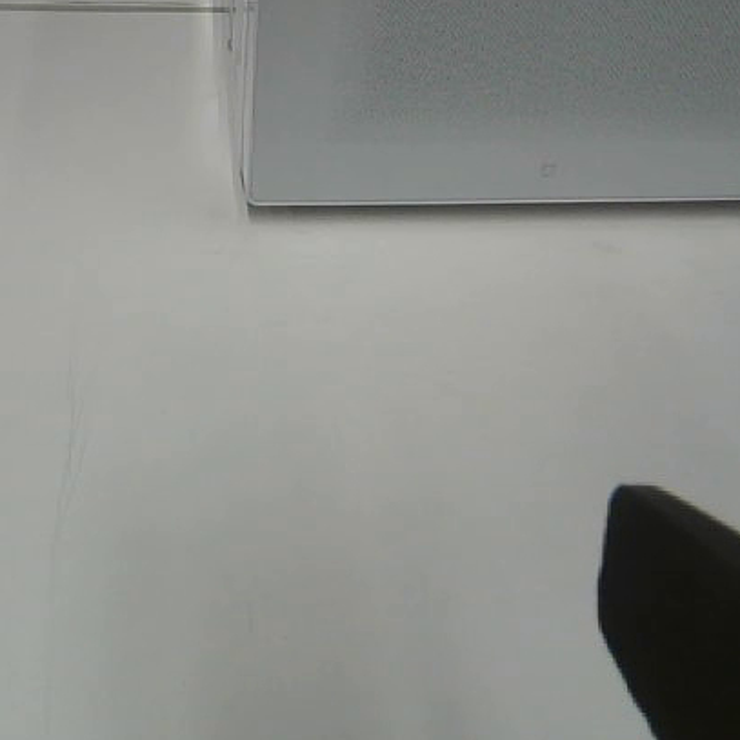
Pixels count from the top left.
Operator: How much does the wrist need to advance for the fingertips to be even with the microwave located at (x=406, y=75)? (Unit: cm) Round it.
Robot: 40cm
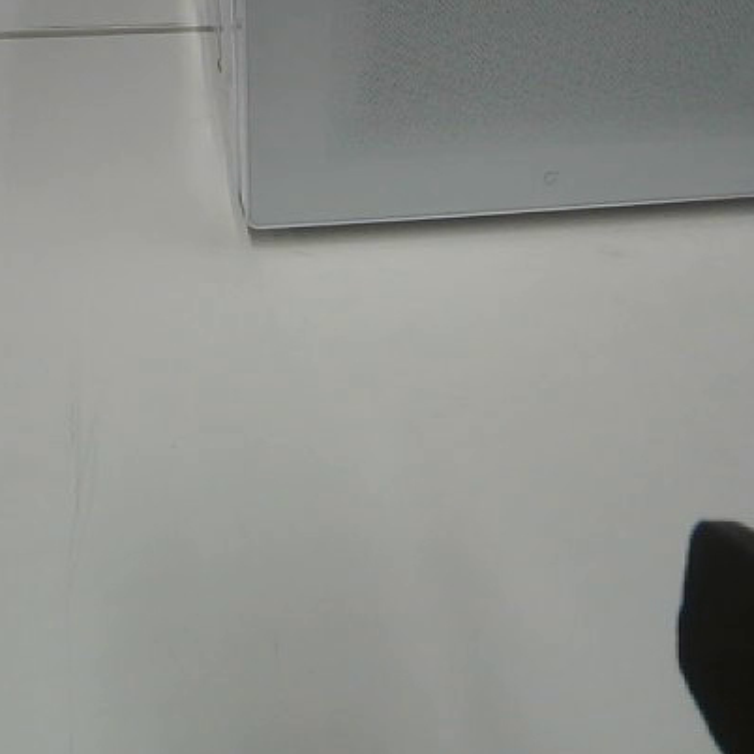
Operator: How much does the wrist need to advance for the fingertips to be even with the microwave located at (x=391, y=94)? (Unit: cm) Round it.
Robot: 40cm
